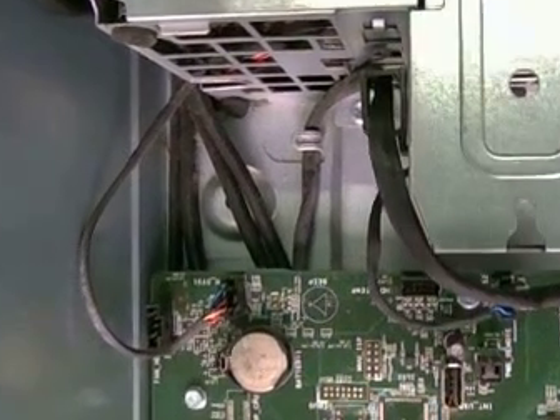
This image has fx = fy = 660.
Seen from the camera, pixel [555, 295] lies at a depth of 0.20 meters.
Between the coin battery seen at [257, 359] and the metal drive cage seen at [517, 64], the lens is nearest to the metal drive cage.
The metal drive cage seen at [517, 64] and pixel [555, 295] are 0.09 meters apart.
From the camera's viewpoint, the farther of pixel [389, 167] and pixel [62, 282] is pixel [62, 282].
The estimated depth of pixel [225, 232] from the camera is 0.25 meters.
